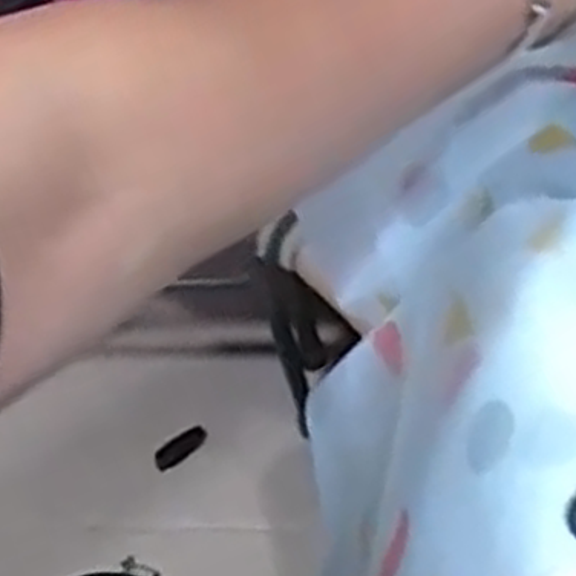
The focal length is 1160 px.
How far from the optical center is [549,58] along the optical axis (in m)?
0.596

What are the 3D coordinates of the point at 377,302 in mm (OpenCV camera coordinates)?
(49, 8, 633)

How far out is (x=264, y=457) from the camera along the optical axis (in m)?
1.062

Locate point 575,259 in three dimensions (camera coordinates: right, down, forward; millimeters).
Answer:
(129, -12, 511)

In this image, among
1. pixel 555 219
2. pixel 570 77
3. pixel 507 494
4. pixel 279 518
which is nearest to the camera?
pixel 507 494

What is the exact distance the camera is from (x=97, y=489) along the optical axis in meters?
1.112

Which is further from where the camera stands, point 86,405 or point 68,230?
point 86,405

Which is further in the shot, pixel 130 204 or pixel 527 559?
pixel 527 559

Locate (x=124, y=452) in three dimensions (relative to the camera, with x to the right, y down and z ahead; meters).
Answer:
(-0.154, 0.155, 1.133)

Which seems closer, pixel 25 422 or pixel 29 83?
pixel 29 83

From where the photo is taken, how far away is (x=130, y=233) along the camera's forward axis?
0.314 m

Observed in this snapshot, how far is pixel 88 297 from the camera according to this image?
1.002 feet

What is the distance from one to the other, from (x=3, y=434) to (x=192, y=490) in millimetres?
190

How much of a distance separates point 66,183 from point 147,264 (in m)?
0.035

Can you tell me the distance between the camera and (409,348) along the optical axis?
588 millimetres

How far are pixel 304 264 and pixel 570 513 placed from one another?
34.6 centimetres

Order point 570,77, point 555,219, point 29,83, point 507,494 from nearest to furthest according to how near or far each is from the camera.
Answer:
point 29,83
point 507,494
point 555,219
point 570,77

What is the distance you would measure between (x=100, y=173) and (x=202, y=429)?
85.8 cm

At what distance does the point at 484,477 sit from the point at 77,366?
2.616ft

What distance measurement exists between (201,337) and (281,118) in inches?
34.99

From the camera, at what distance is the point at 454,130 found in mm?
627

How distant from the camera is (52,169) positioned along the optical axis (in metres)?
0.294

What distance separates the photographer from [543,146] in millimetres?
561
